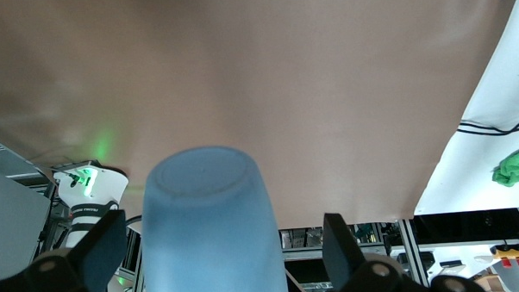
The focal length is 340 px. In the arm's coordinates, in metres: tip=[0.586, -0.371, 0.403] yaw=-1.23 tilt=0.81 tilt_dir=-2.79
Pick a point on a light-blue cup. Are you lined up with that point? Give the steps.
Light-blue cup: at (211, 239)
Going straight down, the gripper lands at: (224, 230)
Gap right in the picture ~ -0.006 m
Gap up in the picture ~ 0.004 m
Picture right, in the arm's axes = (cos(yaw), sin(yaw)) = (cos(-1.23), sin(-1.23)) = (0.334, -0.942)
Picture up, in the arm's axes = (-sin(yaw), cos(yaw)) = (0.942, 0.334)
Move = gap right * picture right + gap up * picture up = -0.006 * (0.334, -0.942) + 0.004 * (0.942, 0.334) = (0.002, 0.007) m
Target = tip + move = (0.586, -0.371) + (0.002, 0.007) = (0.588, -0.364) m
Length of the move = sqrt(0.002**2 + 0.007**2) = 0.007 m
Lined up (within 0.02 m)? 0.007 < 0.02, so yes
